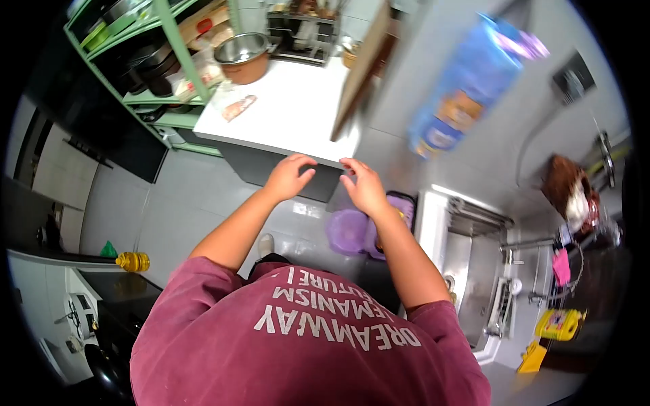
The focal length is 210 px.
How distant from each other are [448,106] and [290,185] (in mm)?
319

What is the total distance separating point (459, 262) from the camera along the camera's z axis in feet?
2.711

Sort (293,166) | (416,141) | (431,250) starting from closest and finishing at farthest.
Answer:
1. (416,141)
2. (293,166)
3. (431,250)

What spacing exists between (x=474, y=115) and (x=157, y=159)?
1824mm

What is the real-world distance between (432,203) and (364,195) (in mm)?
407

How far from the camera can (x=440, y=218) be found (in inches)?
26.22

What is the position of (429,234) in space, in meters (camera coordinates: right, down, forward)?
(0.373, 0.116, 0.645)

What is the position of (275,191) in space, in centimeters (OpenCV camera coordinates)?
(-8.9, -1.9, 39.8)

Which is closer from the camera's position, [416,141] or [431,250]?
[416,141]

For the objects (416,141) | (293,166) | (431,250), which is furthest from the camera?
(431,250)

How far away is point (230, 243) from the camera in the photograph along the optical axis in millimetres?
332

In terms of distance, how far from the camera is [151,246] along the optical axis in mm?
1157

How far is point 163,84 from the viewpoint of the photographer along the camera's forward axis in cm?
61.3

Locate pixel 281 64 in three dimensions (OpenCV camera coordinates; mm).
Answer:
(-170, -583, 738)

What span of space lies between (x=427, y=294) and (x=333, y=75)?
0.854 meters

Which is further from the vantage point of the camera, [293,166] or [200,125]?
[200,125]

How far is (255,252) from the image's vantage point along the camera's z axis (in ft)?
4.312

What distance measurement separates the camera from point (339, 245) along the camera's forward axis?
112.5 centimetres

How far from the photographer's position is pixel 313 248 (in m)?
1.436

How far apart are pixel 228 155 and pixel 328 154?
1.841ft

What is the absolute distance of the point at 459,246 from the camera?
0.835 metres

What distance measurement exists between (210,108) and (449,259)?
124.3cm
